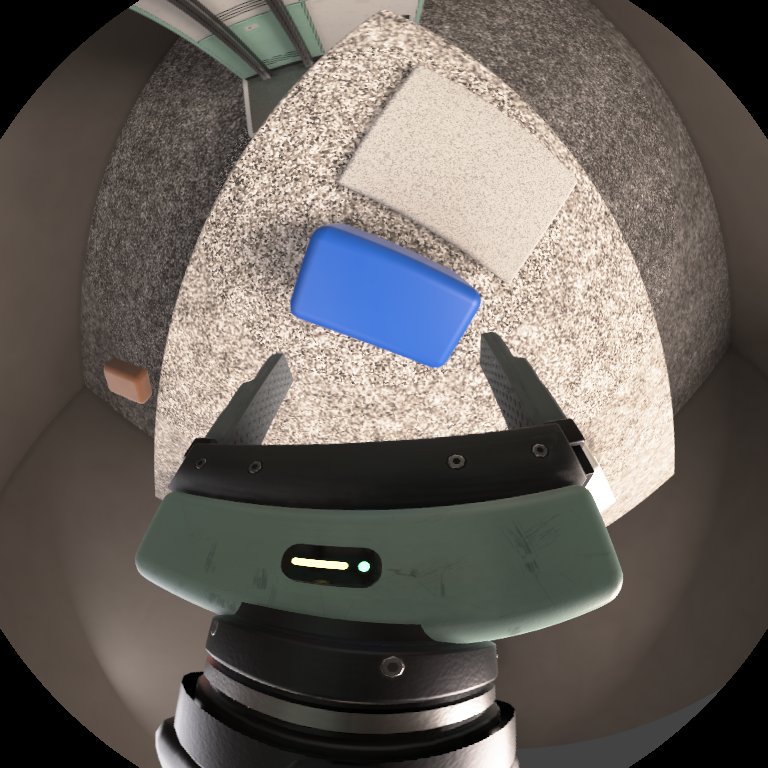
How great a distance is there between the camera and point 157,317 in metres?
1.054

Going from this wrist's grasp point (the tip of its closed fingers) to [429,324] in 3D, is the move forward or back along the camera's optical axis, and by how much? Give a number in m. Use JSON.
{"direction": "forward", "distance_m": 0.110}

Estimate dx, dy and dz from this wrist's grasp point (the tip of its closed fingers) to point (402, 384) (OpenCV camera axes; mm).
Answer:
(31, 16, 285)

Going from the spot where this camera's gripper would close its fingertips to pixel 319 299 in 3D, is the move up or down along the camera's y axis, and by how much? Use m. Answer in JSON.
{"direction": "up", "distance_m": 0.064}

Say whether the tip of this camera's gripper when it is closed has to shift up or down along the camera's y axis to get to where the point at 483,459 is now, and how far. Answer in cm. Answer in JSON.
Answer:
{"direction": "down", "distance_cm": 3.2}

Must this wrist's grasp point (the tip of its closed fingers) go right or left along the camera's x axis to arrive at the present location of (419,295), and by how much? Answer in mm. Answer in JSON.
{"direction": "right", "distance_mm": 35}

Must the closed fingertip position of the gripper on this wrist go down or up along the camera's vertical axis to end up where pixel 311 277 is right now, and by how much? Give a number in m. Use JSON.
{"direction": "up", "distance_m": 0.083}

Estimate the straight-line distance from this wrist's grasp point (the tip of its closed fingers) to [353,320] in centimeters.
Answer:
11.9

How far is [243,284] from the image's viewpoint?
1.098 feet

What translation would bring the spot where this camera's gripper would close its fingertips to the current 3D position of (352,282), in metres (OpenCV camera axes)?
(-0.027, -0.077, 0.085)

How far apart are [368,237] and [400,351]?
12.0cm

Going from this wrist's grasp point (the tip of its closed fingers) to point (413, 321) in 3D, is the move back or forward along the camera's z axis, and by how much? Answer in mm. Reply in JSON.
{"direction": "forward", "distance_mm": 108}

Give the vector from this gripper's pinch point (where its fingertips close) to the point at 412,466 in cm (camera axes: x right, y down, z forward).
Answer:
(0.8, 3.4, -9.2)

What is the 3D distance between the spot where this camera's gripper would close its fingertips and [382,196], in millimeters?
235

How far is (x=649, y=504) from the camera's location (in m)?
1.456

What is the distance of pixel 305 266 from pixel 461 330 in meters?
0.164

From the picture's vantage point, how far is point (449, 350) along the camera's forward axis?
11.03 inches

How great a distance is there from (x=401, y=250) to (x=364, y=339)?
0.324 ft

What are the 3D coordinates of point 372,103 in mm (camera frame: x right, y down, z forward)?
(-14, -333, 204)

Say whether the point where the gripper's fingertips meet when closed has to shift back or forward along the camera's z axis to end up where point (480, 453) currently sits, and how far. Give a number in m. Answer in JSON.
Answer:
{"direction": "back", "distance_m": 0.093}
